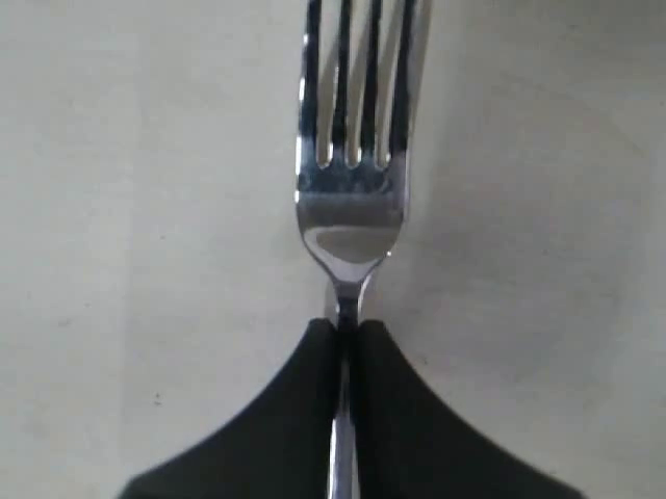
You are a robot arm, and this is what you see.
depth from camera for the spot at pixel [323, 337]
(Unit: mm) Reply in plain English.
By my estimate, the spot at pixel [323, 337] is 105mm from the camera.
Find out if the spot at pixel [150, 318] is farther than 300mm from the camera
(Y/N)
N
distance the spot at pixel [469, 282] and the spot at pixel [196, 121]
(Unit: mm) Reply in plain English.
The distance from the spot at pixel [469, 282] to the spot at pixel [196, 121] is 78mm.
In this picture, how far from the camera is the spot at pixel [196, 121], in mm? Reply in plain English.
From the lens, the spot at pixel [196, 121] is about 126mm away.
